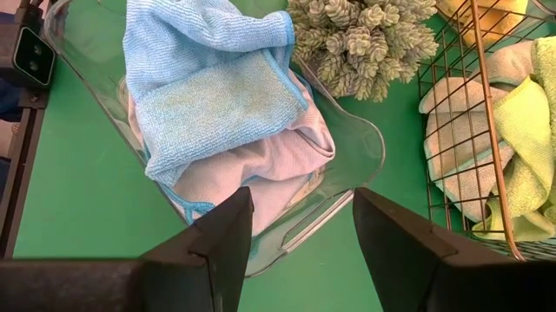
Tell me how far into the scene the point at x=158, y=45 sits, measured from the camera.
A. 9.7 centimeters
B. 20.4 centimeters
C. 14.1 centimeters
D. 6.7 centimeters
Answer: B
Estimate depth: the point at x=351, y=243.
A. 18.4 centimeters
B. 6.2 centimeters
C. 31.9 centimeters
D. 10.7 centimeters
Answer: C
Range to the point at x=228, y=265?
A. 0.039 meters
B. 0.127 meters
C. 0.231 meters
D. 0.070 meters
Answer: D
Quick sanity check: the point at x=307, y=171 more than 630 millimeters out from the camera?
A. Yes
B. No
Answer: B
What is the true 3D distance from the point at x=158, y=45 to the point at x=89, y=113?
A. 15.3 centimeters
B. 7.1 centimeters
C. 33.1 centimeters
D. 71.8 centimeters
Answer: A
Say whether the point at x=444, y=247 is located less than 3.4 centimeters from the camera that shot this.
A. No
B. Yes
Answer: A
